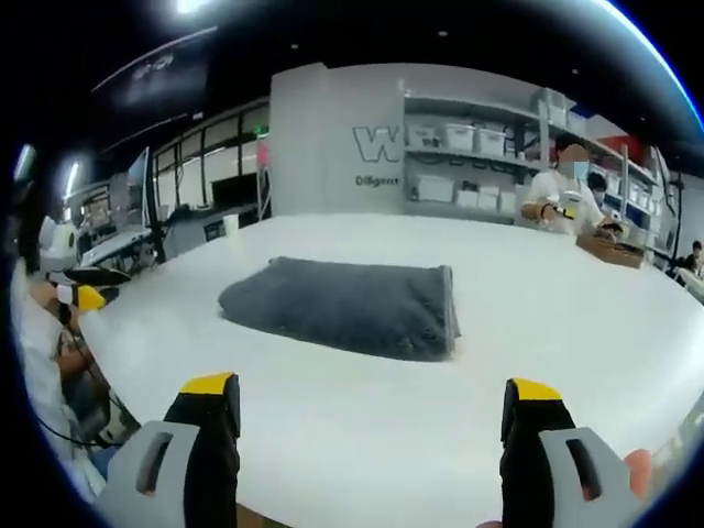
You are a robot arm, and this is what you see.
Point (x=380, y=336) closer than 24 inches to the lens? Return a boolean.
true
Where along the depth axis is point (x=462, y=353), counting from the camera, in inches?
9.6 inches
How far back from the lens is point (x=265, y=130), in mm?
2821 millimeters
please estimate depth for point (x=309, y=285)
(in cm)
33.8 centimeters
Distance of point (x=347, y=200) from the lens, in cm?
278.5 centimeters
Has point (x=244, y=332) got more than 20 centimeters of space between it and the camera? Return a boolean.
true
